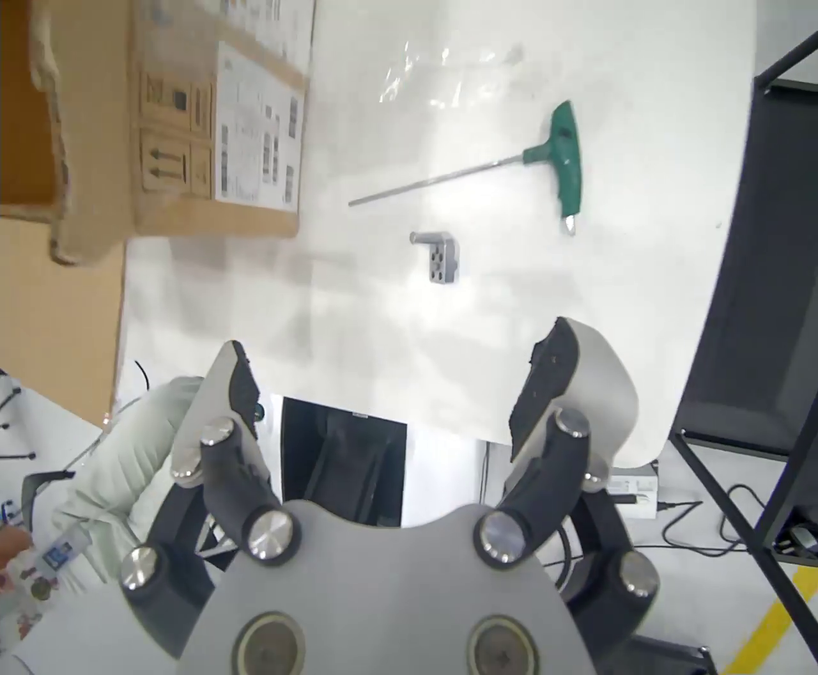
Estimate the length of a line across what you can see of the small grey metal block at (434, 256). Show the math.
Actual span ≈ 4.2 cm
Opposite edges: (434, 232), (434, 282)
Span in pixels = 282 − 232 = 50 px
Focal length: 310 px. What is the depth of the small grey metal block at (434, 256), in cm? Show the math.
Distance = focal length × actual span ÷ span in pixels = 310 × 4.2 ÷ 50 = 26.0 cm
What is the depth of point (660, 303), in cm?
21.8
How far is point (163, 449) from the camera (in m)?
0.74
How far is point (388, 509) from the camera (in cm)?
65.4
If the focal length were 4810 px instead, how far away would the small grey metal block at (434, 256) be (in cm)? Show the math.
Distance = focal length × actual span ÷ span in pixels = 4810 × 4.2 ÷ 50 = 404.0 cm
